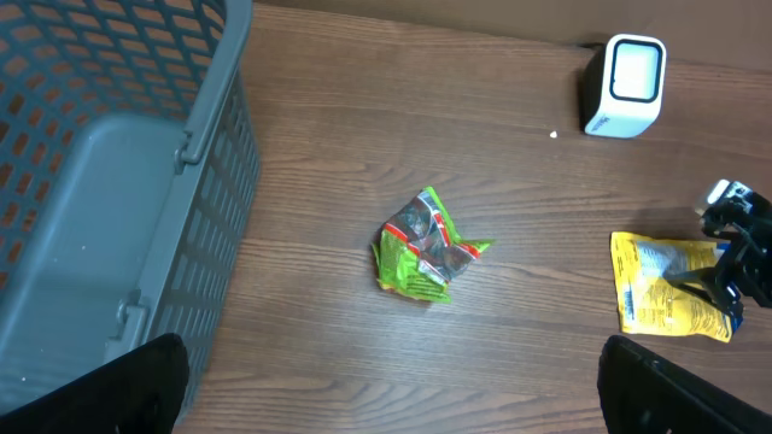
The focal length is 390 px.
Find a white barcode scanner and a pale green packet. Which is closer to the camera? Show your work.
White barcode scanner: at (623, 80), depth: about 54.5 cm
Pale green packet: at (425, 253), depth: about 48.4 cm
Comparison: 48.4 < 54.5
Closer: pale green packet
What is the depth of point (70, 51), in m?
0.412
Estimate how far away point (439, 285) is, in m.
0.465
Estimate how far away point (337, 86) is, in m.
0.586
